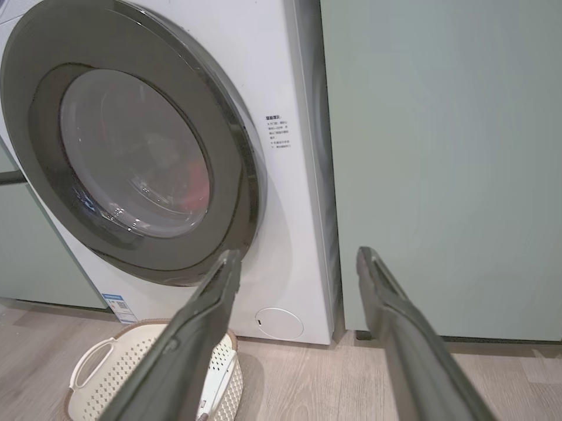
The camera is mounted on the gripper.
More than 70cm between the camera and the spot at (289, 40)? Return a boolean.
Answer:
False
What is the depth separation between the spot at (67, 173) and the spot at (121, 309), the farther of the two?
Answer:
The spot at (121, 309) is farther by 22.6cm.
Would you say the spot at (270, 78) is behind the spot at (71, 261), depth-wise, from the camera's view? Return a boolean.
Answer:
False
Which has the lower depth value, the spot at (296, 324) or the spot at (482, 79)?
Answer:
That's the spot at (482, 79).
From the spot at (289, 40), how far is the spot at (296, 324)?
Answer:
Just about 53.5cm.
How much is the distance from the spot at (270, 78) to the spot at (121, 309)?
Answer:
Roughly 72.6cm.
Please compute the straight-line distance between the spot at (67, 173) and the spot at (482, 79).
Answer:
Close to 69.1cm.
